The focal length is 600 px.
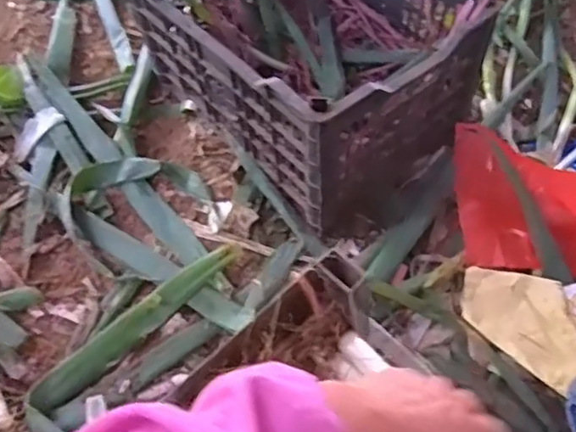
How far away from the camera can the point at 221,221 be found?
2.952 feet

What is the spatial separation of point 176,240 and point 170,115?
286 millimetres

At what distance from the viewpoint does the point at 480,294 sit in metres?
0.782

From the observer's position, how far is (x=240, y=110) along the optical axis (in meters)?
0.855

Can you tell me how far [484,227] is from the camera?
819 millimetres

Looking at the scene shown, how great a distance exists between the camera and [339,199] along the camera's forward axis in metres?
0.886

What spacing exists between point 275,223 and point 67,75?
0.479 m

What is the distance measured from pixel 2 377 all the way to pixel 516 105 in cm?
85.4

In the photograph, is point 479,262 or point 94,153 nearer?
point 479,262

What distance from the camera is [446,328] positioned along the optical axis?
0.794 m

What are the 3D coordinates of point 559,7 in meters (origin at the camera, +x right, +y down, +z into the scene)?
(0.530, -0.406, 1.115)

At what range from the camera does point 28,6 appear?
117.7 centimetres

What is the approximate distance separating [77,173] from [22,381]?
1.008 feet

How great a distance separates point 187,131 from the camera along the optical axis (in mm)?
1023

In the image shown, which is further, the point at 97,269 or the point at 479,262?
the point at 97,269

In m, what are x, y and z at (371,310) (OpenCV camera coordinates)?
(0.108, 0.118, 0.773)

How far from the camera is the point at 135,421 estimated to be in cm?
34.0

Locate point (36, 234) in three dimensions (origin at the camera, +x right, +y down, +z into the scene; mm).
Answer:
(-363, 25, 910)

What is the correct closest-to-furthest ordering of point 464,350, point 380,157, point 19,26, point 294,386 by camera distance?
point 294,386 < point 464,350 < point 380,157 < point 19,26

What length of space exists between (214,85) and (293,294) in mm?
475

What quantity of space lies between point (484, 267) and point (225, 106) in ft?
1.448

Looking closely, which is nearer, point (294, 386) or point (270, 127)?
point (294, 386)

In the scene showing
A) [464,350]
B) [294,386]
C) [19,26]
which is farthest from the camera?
[19,26]
